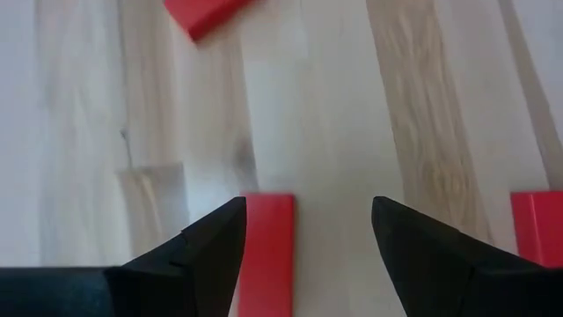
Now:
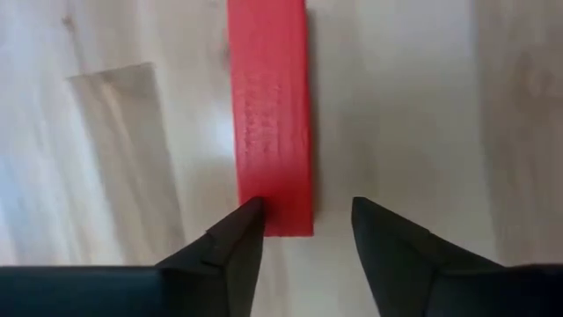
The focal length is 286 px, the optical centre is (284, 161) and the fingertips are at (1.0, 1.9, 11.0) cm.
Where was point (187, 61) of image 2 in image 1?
[208, 160]
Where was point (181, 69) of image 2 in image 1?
[204, 167]
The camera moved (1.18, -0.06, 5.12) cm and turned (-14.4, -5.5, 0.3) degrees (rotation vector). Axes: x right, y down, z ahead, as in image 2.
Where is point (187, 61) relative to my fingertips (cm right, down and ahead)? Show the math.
Match in image 1: (208, 160)
Lens distortion: small
Without the rotation = (208, 160) rotated by (14.4, 5.5, -0.3) degrees = (235, 88)
Shift in x = 235 - 187 = 48 px
Pixels from centre = 235 - 284 = -49 px
Depth = (focal length · move right - pixels from centre · move ahead) / shift = (286 · 1.18 - (-49) · 5.12) / 48 = (337.48 - (-250.88)) / 48 = 588.36 / 48 = 12.3 cm
Right of the camera = (x - centre x) · depth / focal length = (187 - 284) · 12.3 / 286 = -4.2 cm
Down from the camera = (y - centre y) · depth / focal length = (61 - 161) · 12.3 / 286 = -4.3 cm
Offset = (right, down, depth) - fingertips = (-4.2, -4.3, 12.3) - (1.0, 1.9, 11.0) = (-5.2, -6.2, 1.3) cm
Between the fingers? no
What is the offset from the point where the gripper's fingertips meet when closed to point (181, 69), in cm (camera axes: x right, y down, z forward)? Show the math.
Match in image 1: (204, 167)
Lens distortion: small
Without the rotation = (204, 167) rotated by (14.4, 5.5, -0.3) degrees = (231, 95)
Shift in x = 231 - 181 = 50 px
Pixels from centre = 231 - 284 = -53 px
Depth = (focal length · move right - pixels from centre · move ahead) / shift = (286 · 1.18 - (-53) · 5.12) / 50 = (337.48 - (-271.36)) / 50 = 608.84 / 50 = 12.2 cm
Right of the camera = (x - centre x) · depth / focal length = (181 - 284) · 12.2 / 286 = -4.4 cm
Down from the camera = (y - centre y) · depth / focal length = (69 - 161) · 12.2 / 286 = -3.9 cm
Offset = (right, down, depth) - fingertips = (-4.4, -3.9, 12.2) - (1.0, 1.9, 11.0) = (-5.4, -5.8, 1.2) cm
Between the fingers? no
